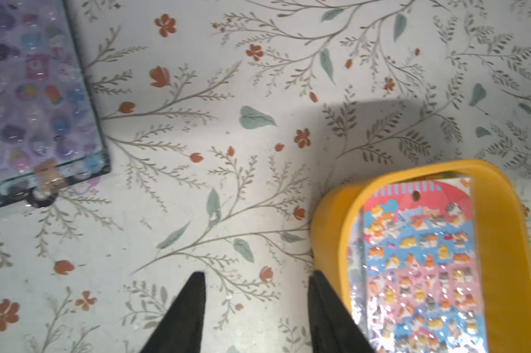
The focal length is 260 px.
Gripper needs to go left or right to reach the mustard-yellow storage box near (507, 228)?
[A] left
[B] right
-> B
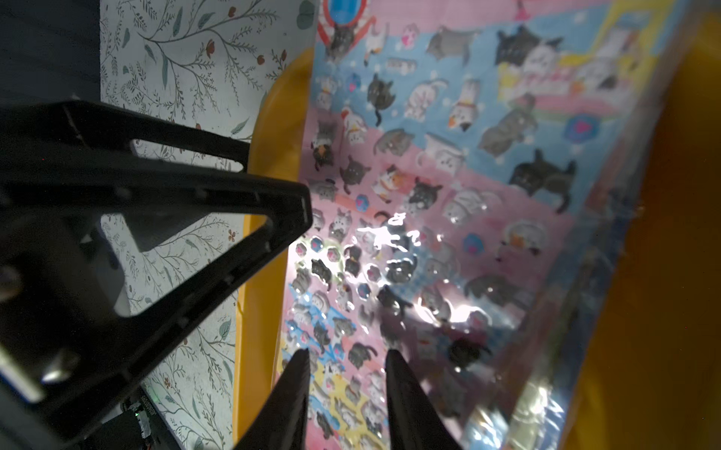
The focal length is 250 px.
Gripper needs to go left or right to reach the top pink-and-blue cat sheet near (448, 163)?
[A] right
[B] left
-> A
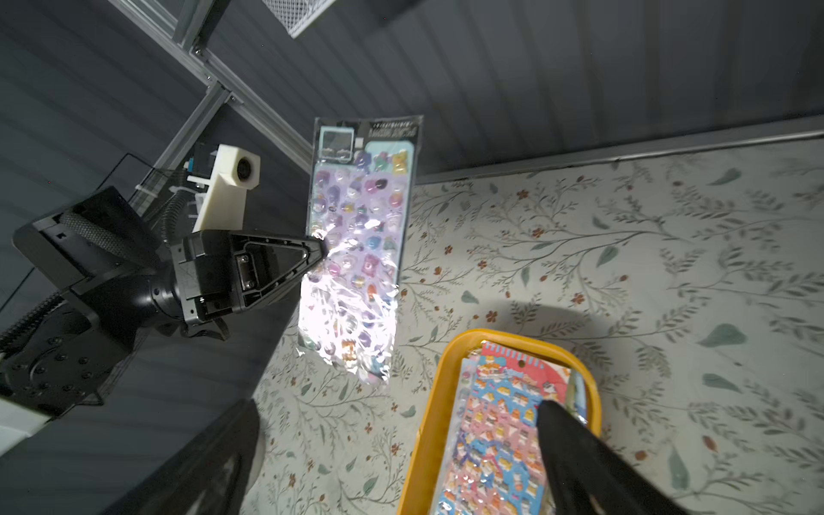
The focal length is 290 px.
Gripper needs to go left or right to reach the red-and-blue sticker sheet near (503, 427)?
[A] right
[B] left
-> A
